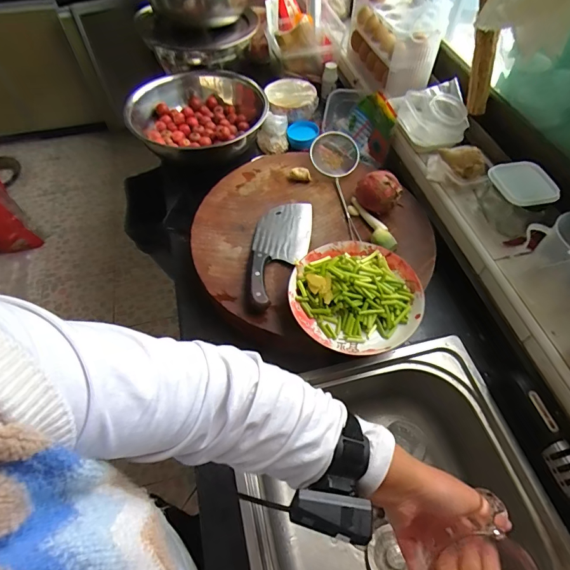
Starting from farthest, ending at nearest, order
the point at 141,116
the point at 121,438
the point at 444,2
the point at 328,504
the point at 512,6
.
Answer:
the point at 141,116, the point at 444,2, the point at 512,6, the point at 328,504, the point at 121,438

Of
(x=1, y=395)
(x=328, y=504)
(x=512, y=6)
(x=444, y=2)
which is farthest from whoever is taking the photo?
(x=444, y=2)

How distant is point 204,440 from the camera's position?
1.026 ft

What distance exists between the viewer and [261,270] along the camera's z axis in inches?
24.17

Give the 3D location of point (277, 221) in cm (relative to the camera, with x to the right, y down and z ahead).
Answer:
(-1.4, -11.6, 69.3)

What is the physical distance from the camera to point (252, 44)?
40.56 inches

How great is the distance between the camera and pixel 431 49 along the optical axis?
0.757m

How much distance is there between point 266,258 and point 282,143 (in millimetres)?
376

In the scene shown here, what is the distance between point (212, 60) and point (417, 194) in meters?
0.583

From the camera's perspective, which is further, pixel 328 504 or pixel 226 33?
pixel 226 33

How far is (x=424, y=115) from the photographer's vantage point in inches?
31.01

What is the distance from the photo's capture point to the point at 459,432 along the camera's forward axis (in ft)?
2.132

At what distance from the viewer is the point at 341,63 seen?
3.150ft

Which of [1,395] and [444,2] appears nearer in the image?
[1,395]

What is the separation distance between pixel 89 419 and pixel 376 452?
0.822 ft

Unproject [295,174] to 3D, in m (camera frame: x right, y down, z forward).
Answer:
(0.021, -0.218, 0.755)

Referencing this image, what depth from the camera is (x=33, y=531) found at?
18.5 cm

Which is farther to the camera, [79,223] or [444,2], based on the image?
[79,223]

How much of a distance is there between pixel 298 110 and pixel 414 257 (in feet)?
1.532

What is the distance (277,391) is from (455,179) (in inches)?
21.26

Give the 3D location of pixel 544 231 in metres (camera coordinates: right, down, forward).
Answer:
(0.346, -0.070, 0.506)

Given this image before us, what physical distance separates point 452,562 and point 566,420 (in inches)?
9.91

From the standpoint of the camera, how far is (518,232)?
59.6 centimetres
